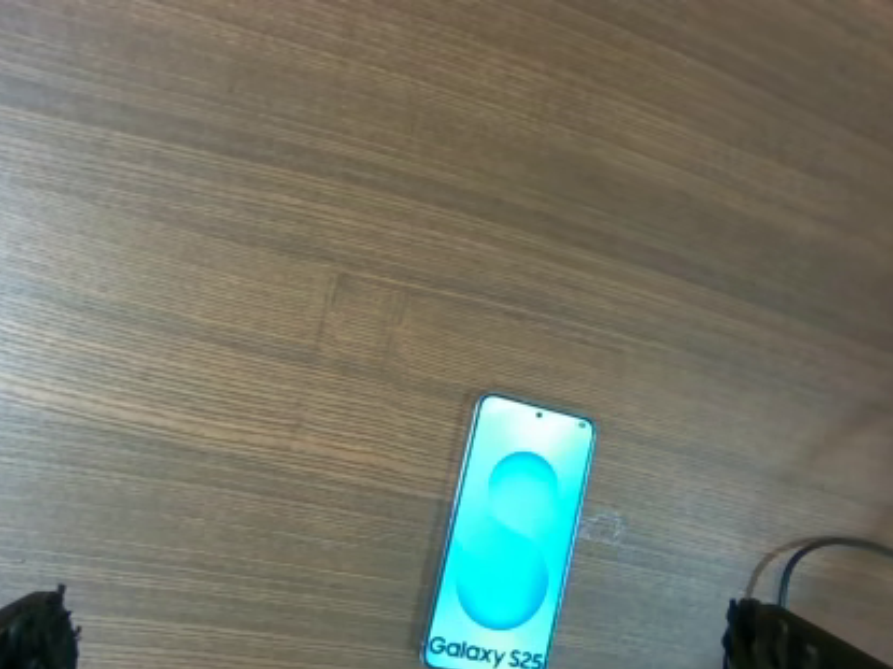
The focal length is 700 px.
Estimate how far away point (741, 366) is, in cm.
42.4
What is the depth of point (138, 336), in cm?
33.5
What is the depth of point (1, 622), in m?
0.08
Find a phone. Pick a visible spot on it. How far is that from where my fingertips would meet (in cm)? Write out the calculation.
Where the fingertips would meet: at (405, 635), depth ≈ 9.5 cm
Phone: at (528, 452), depth ≈ 37.5 cm
Forward = object depth - fingertip depth = 37.5 - 9.5 = 28.0 cm
Right of the fingertips ≈ 6.3 cm
Down from the fingertips ≈ 0.0 cm
Straight-line distance = √(forward² + right² + down²) = √(28.0² + 6.3² + 0.0²) = 28.7 cm
